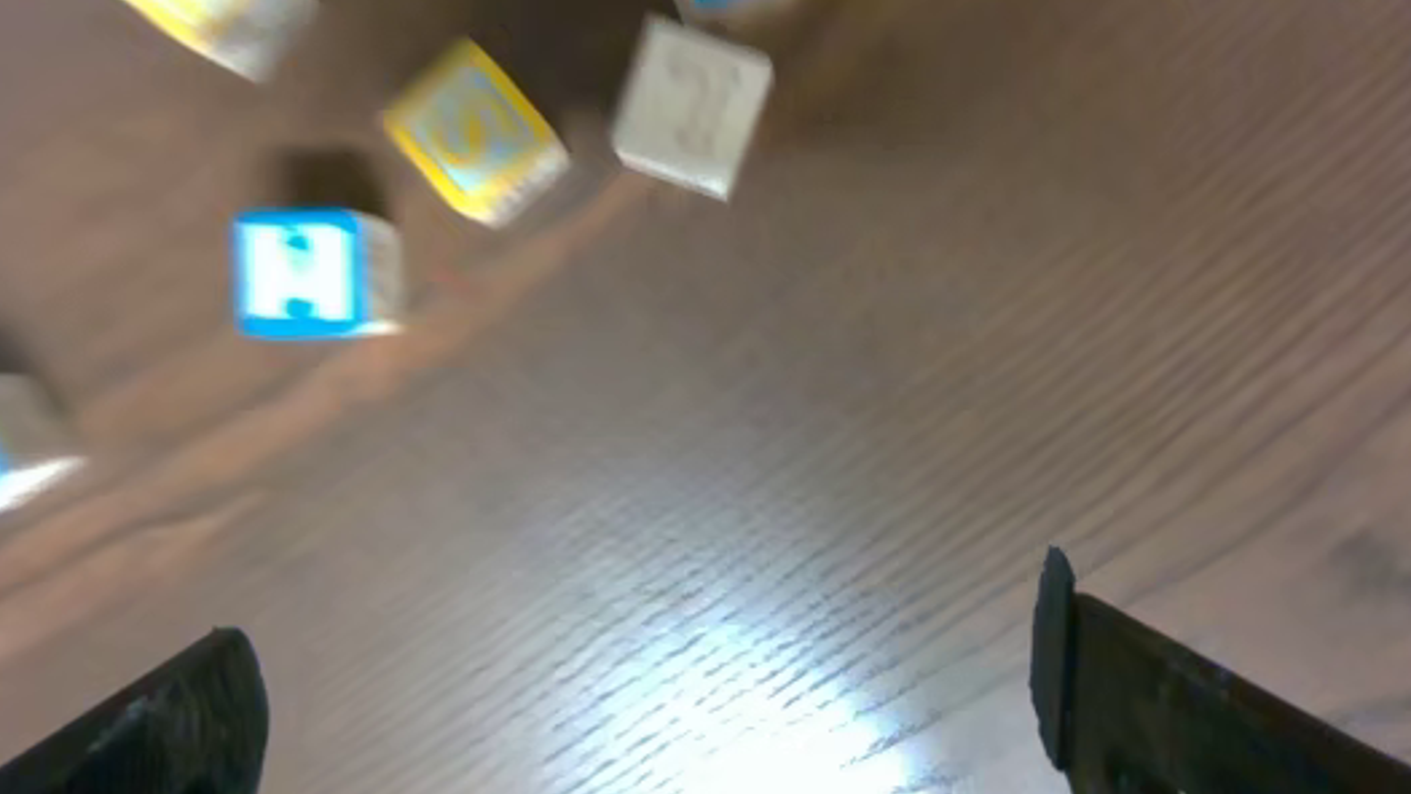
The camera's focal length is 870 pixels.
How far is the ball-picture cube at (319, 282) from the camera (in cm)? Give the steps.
True size: about 3.1 cm
Endpoints: (319, 210), (319, 339)
Apparent size = 339 - 210 = 129 px
Distance from the camera = focal length * true size / apparent size = 870 * 3.1 / 129 = 20.9 cm
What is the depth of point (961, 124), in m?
0.23
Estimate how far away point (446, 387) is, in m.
0.24
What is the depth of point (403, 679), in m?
0.25
